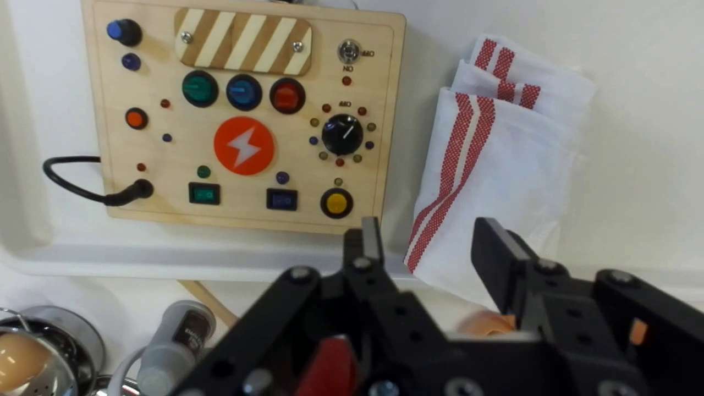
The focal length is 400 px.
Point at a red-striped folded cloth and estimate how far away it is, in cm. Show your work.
Location: (501, 154)
Opposite edges: (426, 156), (568, 191)
Span in the image = √((568 − 426)² + (191 − 156)²) = 146 px
Real span ≈ 8.9 cm
Distance from the camera = focal length × real span / span in the image = 400 × 8.9 / 146 = 24.4 cm
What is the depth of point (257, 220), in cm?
28.6
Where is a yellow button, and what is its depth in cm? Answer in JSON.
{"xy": [336, 203], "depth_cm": 27.9}
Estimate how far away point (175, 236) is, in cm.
31.9
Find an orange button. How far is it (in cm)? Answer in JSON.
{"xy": [135, 118], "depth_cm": 25.9}
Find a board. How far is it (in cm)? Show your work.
Location: (300, 134)
Opposite edges: (93, 100), (392, 127)
Span in the image = √((392 − 93)² + (127 − 100)²) = 300 px
Real span ≈ 19.2 cm
Distance from the camera = focal length × real span / span in the image = 400 × 19.2 / 300 = 25.6 cm
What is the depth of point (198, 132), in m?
0.265
